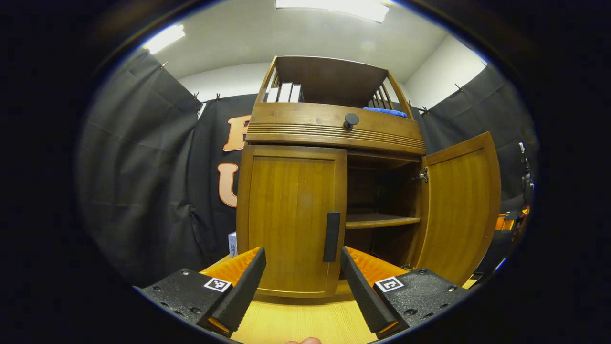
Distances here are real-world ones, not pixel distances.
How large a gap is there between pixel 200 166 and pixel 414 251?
125.7 centimetres

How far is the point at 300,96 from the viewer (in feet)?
1.700

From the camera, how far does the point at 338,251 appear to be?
322 millimetres

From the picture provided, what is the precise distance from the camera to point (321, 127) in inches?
15.07

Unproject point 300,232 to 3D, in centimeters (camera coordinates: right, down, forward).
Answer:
(-0.8, 15.9, 34.5)

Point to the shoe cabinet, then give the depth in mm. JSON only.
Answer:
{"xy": [334, 139], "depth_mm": 376}

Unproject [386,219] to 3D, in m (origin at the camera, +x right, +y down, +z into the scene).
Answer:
(0.265, 0.162, 0.422)

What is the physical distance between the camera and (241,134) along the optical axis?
0.923 meters

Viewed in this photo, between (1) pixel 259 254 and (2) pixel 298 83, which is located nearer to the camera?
(1) pixel 259 254

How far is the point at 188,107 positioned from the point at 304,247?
1.326 meters

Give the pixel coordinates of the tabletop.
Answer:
[301,322]

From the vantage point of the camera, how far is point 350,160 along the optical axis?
462 millimetres

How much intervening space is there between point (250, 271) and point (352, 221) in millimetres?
358

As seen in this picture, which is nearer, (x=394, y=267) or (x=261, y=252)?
(x=394, y=267)

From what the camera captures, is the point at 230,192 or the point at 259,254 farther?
the point at 230,192

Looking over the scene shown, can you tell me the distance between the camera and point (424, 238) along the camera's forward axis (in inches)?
11.93

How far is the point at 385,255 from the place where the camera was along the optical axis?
0.517 metres

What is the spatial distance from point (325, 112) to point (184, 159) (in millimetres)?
997

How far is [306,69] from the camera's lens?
61.5 centimetres
